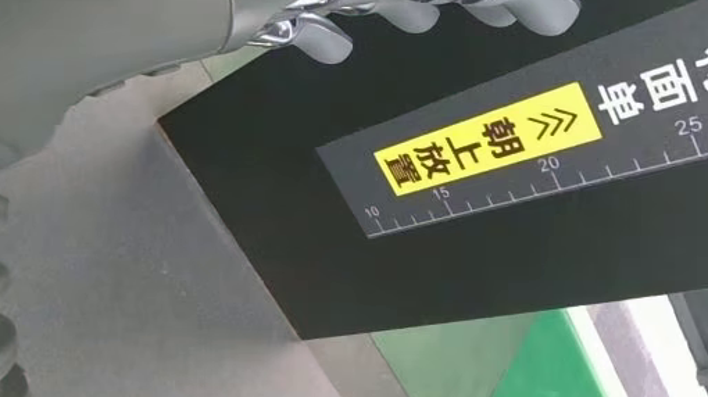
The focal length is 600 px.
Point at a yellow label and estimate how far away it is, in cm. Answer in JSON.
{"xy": [544, 124], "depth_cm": 18.4}
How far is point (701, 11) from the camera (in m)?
0.149
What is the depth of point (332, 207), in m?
0.247
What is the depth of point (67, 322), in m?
0.225
